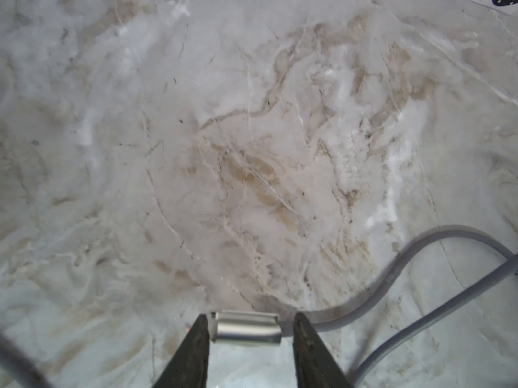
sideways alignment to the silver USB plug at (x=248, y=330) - 0.1 cm to the left.
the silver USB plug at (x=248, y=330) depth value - 8.9 cm.
